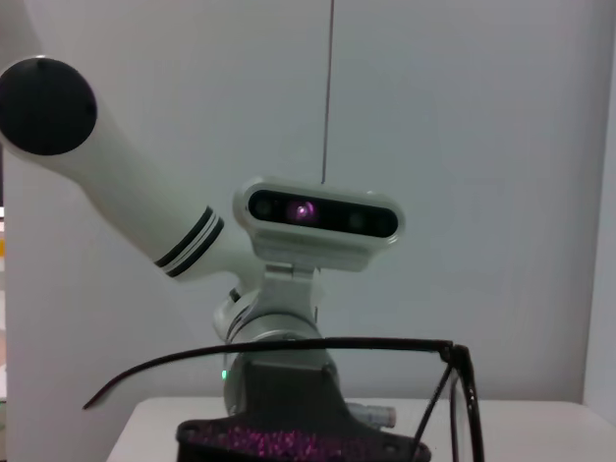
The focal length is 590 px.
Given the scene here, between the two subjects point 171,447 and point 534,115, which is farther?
point 534,115

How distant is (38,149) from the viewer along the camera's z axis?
1.127ft

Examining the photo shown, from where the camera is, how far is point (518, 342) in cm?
85.2

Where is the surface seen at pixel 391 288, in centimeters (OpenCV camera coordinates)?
(11.6, 8.0, 82.7)

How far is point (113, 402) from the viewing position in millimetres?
812

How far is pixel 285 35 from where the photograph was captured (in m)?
0.76

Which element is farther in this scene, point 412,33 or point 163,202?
point 412,33

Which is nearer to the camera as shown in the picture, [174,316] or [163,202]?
[163,202]

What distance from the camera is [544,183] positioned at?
821 millimetres

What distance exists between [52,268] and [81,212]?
8.2 centimetres

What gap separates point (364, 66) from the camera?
2.544 feet

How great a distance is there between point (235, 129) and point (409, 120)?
23.0cm

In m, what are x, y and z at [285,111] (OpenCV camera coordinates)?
(-0.029, -0.156, 0.777)

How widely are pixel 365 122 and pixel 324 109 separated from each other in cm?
5.7

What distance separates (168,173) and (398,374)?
1.383 feet

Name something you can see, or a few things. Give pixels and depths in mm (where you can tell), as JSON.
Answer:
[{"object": "pale wall", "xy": [486, 141], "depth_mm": 805}, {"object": "black glasses", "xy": [320, 343]}]

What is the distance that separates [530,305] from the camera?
0.84 m

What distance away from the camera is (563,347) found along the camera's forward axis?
85.7 cm
